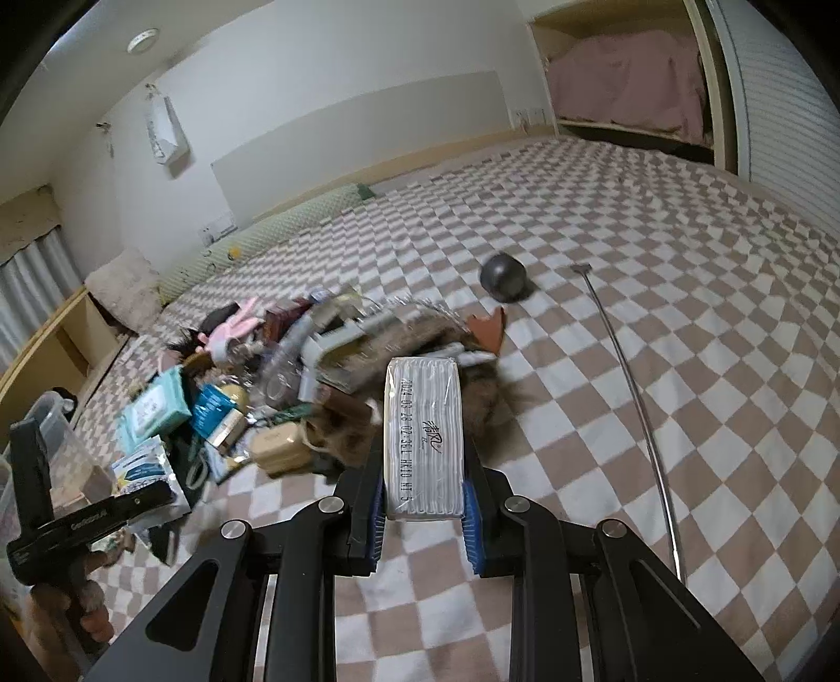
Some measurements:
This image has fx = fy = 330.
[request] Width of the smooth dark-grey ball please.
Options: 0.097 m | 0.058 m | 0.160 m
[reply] 0.058 m
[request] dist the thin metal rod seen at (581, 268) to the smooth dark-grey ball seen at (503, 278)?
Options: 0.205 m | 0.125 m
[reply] 0.125 m
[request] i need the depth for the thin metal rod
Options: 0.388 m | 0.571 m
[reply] 0.388 m
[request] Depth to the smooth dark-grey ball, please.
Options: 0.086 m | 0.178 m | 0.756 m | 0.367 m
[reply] 0.367 m
